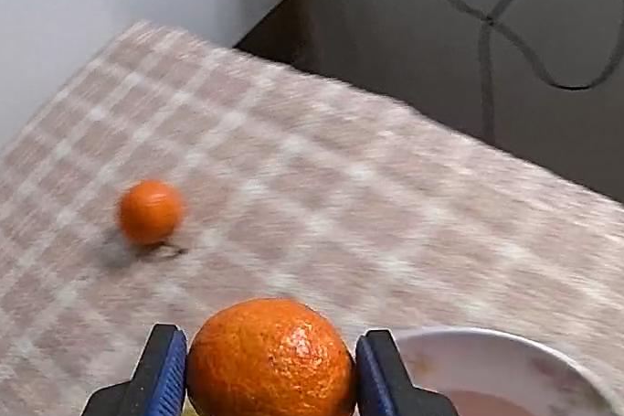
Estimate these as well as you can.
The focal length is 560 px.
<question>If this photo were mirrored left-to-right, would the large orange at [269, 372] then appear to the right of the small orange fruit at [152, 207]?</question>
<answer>no</answer>
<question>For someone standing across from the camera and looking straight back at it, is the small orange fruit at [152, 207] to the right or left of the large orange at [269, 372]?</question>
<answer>right</answer>
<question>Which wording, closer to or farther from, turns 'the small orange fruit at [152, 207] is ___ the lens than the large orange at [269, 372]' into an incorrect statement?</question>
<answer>closer to</answer>
